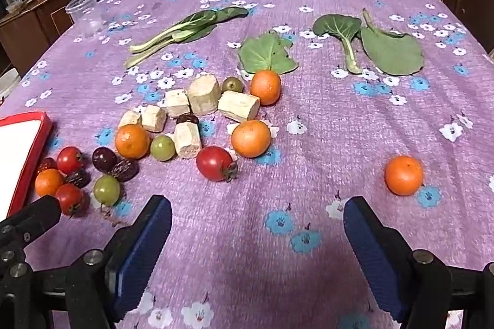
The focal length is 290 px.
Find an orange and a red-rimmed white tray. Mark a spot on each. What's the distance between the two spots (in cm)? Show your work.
Orange: pixel (265, 86), depth ~ 28.8 cm
Red-rimmed white tray: pixel (12, 142), depth ~ 30.3 cm
Gap across the image ~ 37.1 cm
Depth gap = 30.3 - 28.8 = 1.5 cm
Total distance = sqrt(gap across the image**2 + depth gap**2) = sqrt(37.1**2 + 1.5**2) = 37.1 cm
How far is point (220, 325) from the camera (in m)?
0.16
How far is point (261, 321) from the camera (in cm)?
16.2
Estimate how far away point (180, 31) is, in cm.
44.2
